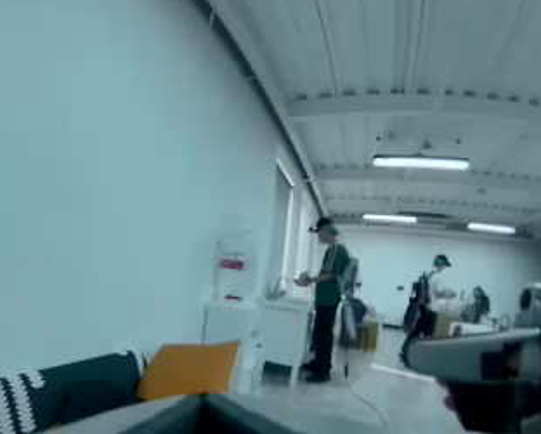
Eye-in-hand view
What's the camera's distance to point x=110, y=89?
About 1.051 m.
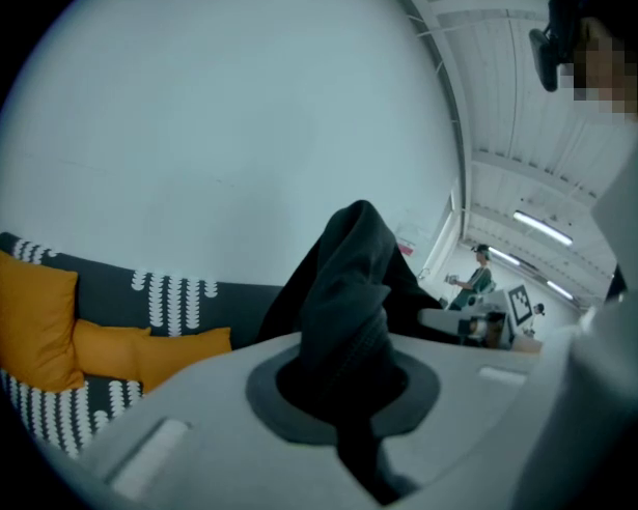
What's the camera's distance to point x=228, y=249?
About 0.624 m.
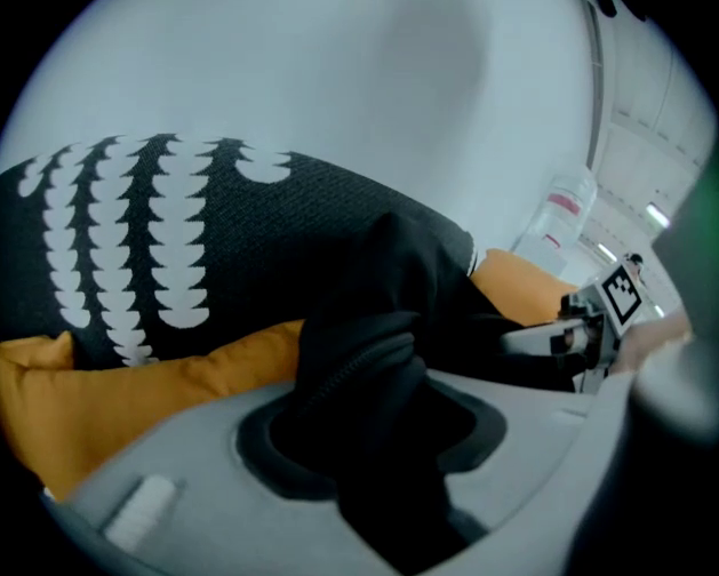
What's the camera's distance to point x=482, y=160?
About 0.286 m.
